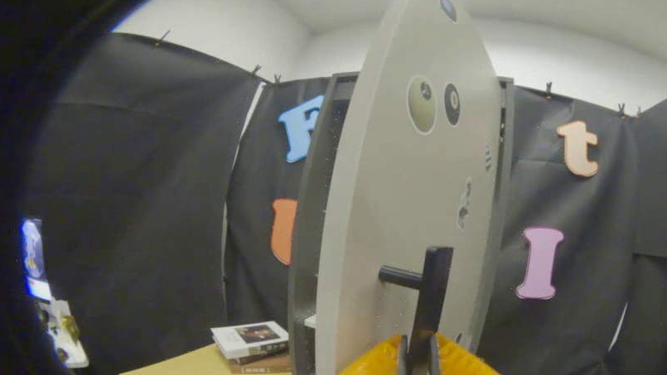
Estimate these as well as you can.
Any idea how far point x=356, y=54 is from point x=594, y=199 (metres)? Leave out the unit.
1.799
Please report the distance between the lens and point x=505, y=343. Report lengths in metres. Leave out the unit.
0.652
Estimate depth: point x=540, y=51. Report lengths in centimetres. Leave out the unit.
101.9
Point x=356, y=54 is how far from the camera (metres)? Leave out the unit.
1.774
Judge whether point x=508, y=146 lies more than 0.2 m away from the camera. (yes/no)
yes
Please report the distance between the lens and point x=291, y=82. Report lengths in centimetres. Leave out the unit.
130.9
